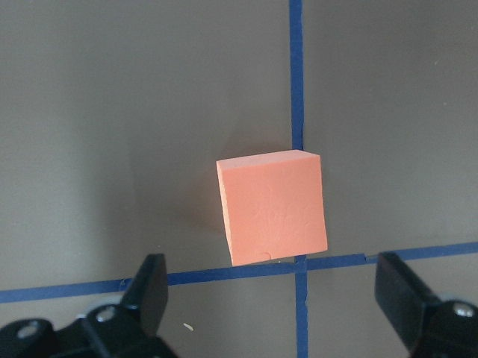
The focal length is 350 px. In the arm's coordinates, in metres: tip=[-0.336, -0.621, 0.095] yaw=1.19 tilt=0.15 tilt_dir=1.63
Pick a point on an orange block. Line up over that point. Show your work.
Orange block: at (272, 208)
Spot straight below the gripper: (253, 228)
Error right in the image: about 0.011 m
Error up in the image: about 0.012 m
Image right, in the arm's axes = (cos(yaw), sin(yaw)) = (cos(1.19), sin(1.19)) = (0.372, 0.928)
Image up, in the arm's axes = (-sin(yaw), cos(yaw)) = (-0.928, 0.372)
Move = error right * image right + error up * image up = 0.011 * (0.372, 0.928) + 0.012 * (-0.928, 0.372) = (-0.007, 0.015) m
Target = tip + move = (-0.336, -0.621) + (-0.007, 0.015) = (-0.343, -0.606) m
Distance to move = sqrt((-0.007)^2 + 0.015^2) = 0.017 m
Lined up before the move (within 0.02 m)? 0.017 < 0.02, so yes
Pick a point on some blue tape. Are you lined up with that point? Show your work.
Blue tape: at (296, 74)
Spot straight below the gripper: (253, 228)
Error right in the image: about 0.042 m
Error up in the image: about 0.101 m
Image right, in the arm's axes = (cos(yaw), sin(yaw)) = (cos(1.19), sin(1.19)) = (0.372, 0.928)
Image up, in the arm's axes = (-sin(yaw), cos(yaw)) = (-0.928, 0.372)
Move = error right * image right + error up * image up = 0.042 * (0.372, 0.928) + 0.101 * (-0.928, 0.372) = (-0.078, 0.077) m
Target = tip + move = (-0.336, -0.621) + (-0.078, 0.077) = (-0.414, -0.544) m
Distance to move = sqrt((-0.078)^2 + 0.077^2) = 0.110 m
Lined up (within 0.02 m)? 0.110 >= 0.02, so no
